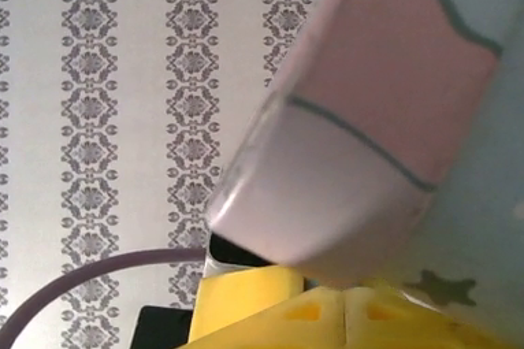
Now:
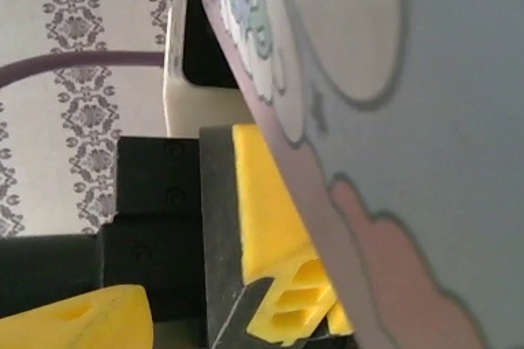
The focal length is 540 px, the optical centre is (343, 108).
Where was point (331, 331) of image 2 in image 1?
out of view
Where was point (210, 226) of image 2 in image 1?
out of view
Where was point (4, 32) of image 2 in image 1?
[130, 104]
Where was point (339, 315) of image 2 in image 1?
out of view
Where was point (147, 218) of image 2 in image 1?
out of view
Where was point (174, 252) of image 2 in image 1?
out of view
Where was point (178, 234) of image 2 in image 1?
out of view
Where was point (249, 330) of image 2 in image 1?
out of view
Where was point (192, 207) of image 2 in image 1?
out of view
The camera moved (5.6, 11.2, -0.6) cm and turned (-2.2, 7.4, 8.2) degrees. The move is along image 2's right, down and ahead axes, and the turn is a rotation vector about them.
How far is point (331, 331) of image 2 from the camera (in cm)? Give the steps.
Match in image 1: out of view, so can't triangulate
Estimated depth ~ 14.1 cm
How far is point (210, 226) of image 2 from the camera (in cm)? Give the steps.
Match in image 1: out of view, so can't triangulate
Estimated depth ~ 13.2 cm
